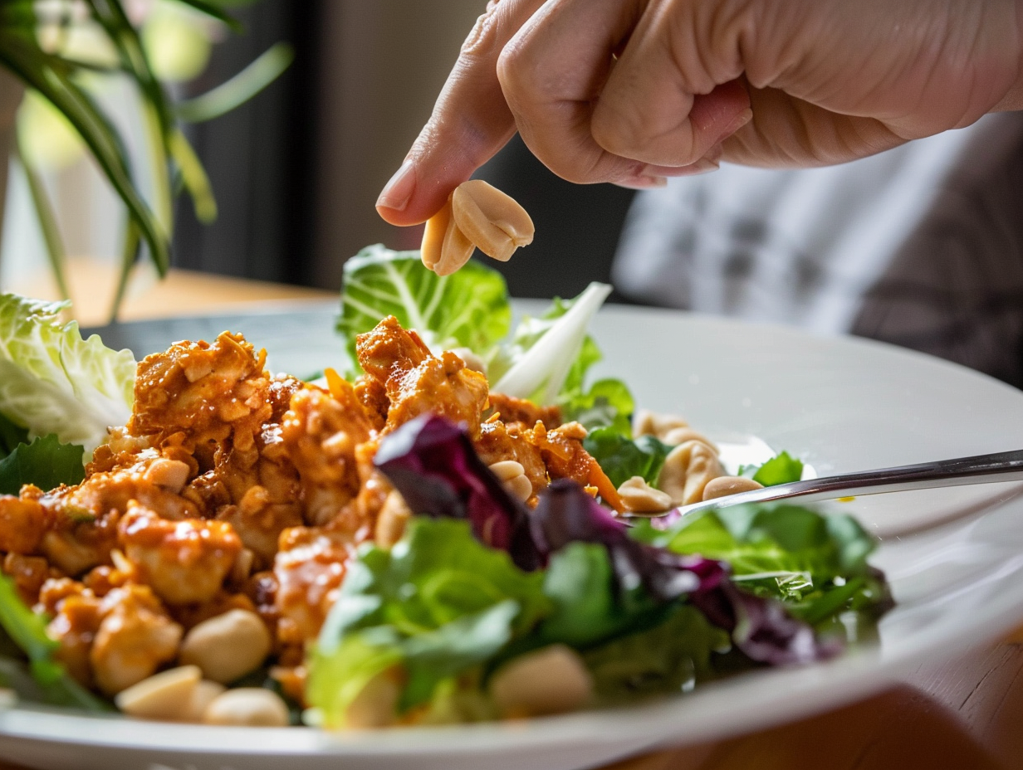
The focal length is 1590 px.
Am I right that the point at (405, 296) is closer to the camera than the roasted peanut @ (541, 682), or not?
No
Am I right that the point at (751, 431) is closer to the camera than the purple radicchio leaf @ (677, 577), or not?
No
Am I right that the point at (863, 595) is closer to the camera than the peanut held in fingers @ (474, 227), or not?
Yes
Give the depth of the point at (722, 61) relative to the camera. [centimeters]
Looks like 36.5 centimeters.
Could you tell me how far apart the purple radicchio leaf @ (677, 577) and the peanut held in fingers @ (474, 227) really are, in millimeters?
Close to 128 millimeters.
